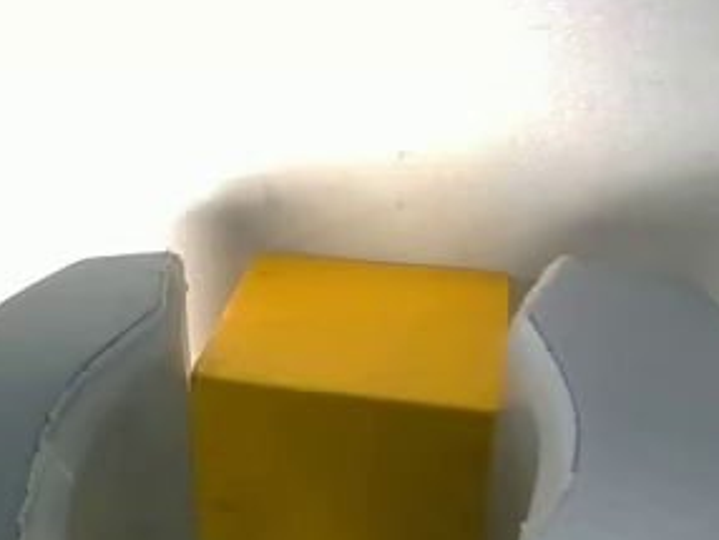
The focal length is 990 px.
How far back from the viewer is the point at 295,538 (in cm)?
12.6

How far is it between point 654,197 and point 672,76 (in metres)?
0.02

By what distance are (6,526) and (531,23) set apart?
3.93 inches

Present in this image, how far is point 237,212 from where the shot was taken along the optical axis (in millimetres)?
160

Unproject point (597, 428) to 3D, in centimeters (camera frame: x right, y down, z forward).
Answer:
(1.9, 1.3, 8.2)

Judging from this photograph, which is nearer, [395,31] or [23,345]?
[23,345]

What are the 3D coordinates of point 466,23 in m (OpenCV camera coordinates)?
(0.014, -0.034, 0.143)

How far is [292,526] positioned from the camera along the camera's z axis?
0.412ft

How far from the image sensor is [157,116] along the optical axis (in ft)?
0.51

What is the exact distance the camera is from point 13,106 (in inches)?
6.17

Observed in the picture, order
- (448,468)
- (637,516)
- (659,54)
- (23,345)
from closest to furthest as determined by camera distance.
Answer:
(637,516)
(23,345)
(448,468)
(659,54)

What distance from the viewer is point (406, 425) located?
12.0cm

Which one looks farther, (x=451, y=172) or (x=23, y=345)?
(x=451, y=172)

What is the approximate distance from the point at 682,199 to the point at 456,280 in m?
0.03

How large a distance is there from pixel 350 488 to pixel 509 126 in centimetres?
5.8

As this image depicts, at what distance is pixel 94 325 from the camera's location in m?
0.10

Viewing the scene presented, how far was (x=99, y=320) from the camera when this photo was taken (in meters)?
0.10

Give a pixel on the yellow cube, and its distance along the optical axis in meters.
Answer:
(350, 478), 0.122 meters
